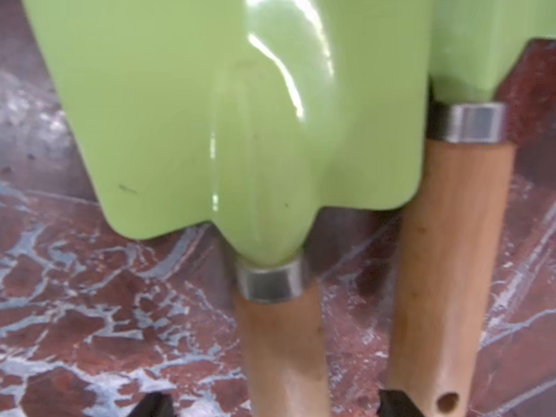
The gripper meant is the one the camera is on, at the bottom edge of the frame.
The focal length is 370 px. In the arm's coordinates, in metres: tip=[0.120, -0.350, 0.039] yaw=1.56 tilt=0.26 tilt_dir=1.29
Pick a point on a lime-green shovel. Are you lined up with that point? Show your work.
Lime-green shovel: pixel (230, 6)
Where the gripper would land: (272, 405)
Offset right in the picture: about -0.003 m
Offset up in the picture: about 0.087 m
Picture right, in the arm's axes = (cos(yaw), sin(yaw)) = (cos(1.56), sin(1.56)) = (0.011, 1.000)
Picture up, in the arm's axes = (-sin(yaw), cos(yaw)) = (-1.000, 0.011)
Move = offset right * picture right + offset up * picture up = -0.003 * (0.011, 1.000) + 0.087 * (-1.000, 0.011) = (-0.087, -0.002) m
Target = tip + move = (0.120, -0.350) + (-0.087, -0.002) = (0.033, -0.352) m
Length of the move = sqrt((-0.087)^2 + (-0.002)^2) = 0.087 m
Lined up (within 0.02 m)? 0.087 >= 0.02, so no
